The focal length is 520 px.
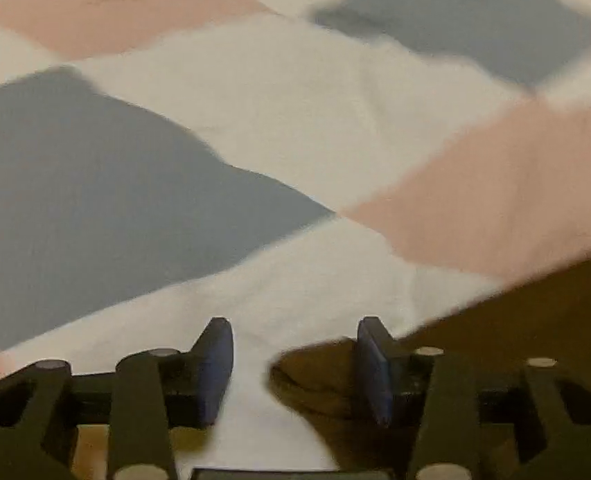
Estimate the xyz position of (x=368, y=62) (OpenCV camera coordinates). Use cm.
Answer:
(3.7, -9.0, 25.0)

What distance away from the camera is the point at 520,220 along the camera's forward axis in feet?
0.651

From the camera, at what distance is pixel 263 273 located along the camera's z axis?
17.8cm

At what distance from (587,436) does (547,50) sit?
0.849 ft

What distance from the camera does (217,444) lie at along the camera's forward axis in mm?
141

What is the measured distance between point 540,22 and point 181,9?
216mm

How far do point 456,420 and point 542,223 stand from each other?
14.4 centimetres

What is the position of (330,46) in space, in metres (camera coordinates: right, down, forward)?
(0.018, -0.100, 0.255)

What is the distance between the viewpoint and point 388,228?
19.6cm

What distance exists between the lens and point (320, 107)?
0.228 meters

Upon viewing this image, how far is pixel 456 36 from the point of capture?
0.263m

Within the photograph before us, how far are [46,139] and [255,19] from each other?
0.132 meters

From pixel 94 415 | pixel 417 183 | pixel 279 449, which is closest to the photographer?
pixel 94 415

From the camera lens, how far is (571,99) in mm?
235

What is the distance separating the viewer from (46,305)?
155 mm

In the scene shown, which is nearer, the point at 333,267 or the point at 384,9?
the point at 333,267

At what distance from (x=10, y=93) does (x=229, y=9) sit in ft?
0.418

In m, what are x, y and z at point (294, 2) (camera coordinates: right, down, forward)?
(0.000, -0.136, 0.275)

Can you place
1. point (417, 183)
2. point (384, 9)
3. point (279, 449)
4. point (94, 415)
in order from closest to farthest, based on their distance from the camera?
1. point (94, 415)
2. point (279, 449)
3. point (417, 183)
4. point (384, 9)

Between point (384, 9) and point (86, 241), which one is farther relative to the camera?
point (384, 9)

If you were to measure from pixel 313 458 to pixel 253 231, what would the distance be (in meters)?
0.083

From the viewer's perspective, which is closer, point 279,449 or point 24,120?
point 279,449

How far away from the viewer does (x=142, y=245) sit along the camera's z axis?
0.574 feet
